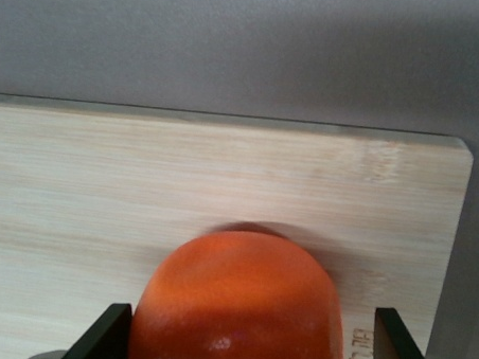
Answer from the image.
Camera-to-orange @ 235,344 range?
121 mm
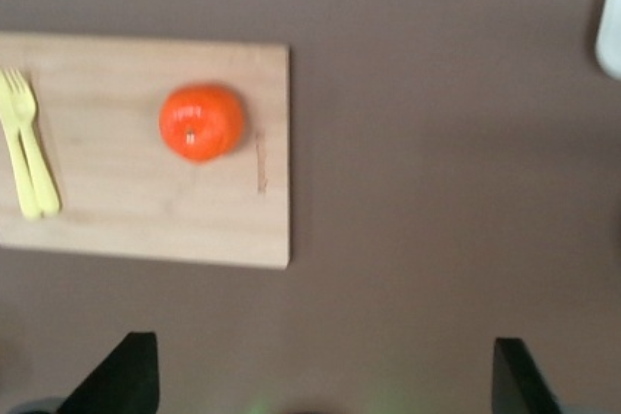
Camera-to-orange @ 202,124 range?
511 mm
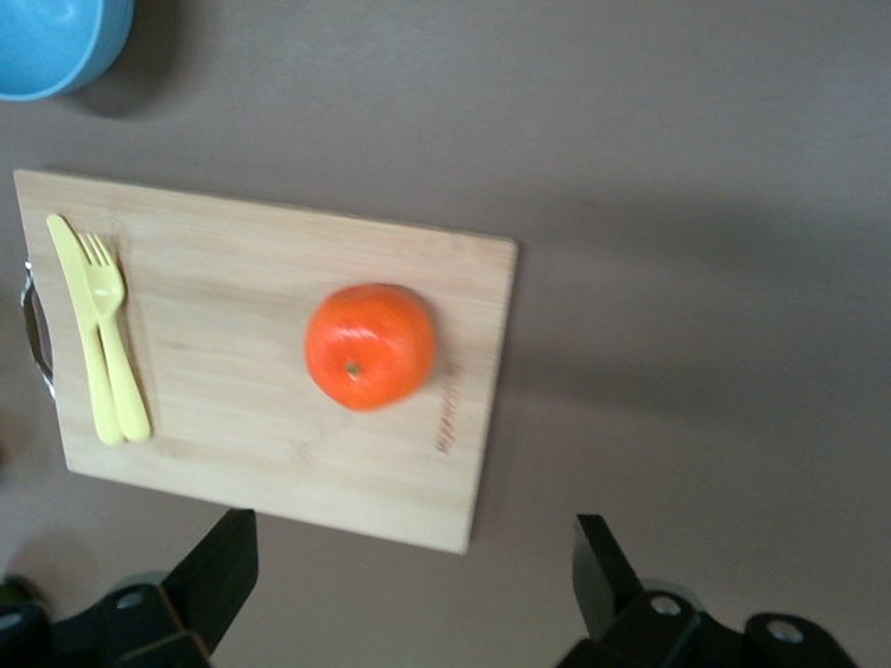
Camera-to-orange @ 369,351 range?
297 mm
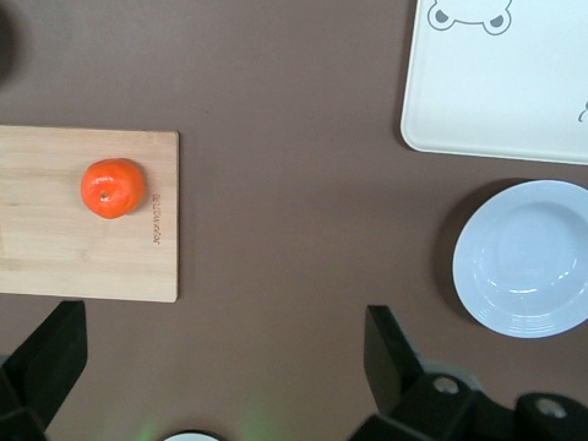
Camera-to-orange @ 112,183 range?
570 mm
